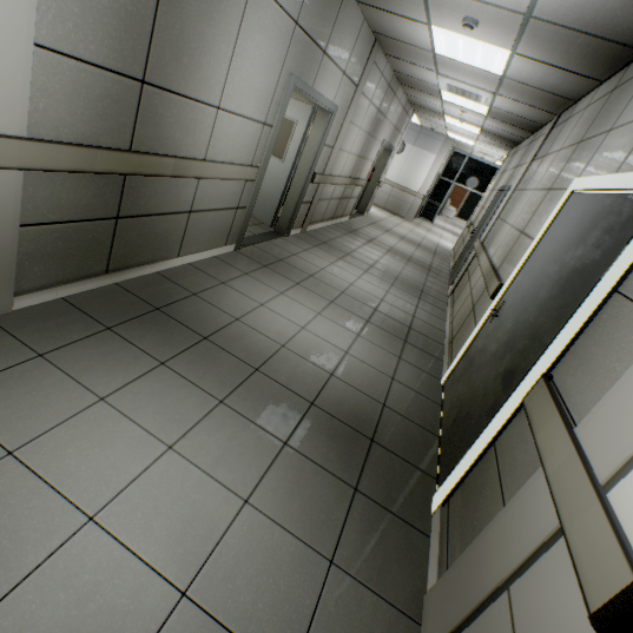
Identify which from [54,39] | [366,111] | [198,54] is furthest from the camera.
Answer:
[366,111]

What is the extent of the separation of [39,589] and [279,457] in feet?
4.04

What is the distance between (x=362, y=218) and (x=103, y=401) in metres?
10.2

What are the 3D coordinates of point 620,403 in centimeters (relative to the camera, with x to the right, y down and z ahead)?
(100, 28, 131)

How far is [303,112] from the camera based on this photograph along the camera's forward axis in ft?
18.9

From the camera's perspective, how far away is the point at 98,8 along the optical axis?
1959mm

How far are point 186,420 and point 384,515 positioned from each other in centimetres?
129

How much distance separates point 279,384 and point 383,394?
100cm

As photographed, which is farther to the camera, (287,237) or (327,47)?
(287,237)

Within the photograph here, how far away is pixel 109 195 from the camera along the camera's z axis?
267 cm

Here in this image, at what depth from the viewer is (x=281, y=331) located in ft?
11.8

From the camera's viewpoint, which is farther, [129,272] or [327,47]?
[327,47]

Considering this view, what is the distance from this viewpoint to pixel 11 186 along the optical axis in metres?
2.01

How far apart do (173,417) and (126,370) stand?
479 millimetres

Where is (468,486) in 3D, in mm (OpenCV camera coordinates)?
(839, 935, 2194)

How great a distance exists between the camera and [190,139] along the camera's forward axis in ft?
10.3

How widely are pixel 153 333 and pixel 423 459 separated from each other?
7.26ft

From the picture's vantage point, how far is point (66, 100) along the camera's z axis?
2.06m

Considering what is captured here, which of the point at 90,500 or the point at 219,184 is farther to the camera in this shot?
the point at 219,184

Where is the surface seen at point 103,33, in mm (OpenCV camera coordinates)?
(-1241, -1646, 2048)

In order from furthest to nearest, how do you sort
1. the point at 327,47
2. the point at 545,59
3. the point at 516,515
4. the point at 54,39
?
1. the point at 327,47
2. the point at 545,59
3. the point at 54,39
4. the point at 516,515

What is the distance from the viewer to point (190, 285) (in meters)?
3.67

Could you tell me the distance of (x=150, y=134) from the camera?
273cm
